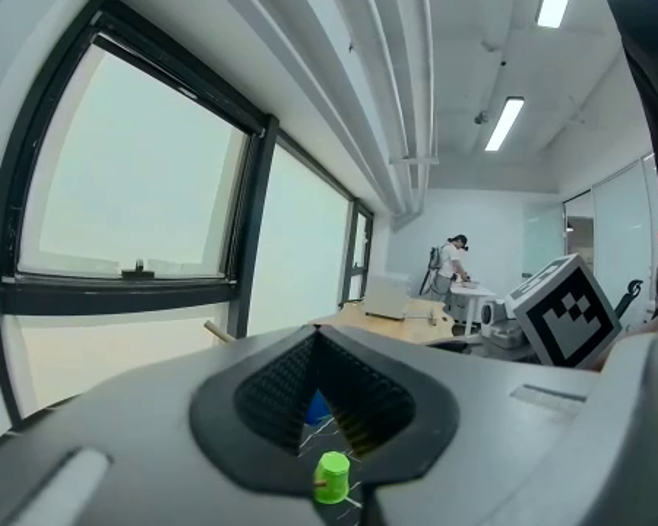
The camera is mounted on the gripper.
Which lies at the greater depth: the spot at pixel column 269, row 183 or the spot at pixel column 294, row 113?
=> The farther one is the spot at pixel column 269, row 183.
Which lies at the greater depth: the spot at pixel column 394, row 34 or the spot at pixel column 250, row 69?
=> The farther one is the spot at pixel column 394, row 34.
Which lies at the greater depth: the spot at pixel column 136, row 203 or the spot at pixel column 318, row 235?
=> The farther one is the spot at pixel column 318, row 235.
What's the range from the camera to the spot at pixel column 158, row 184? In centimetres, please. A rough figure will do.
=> It's 63 centimeters away.
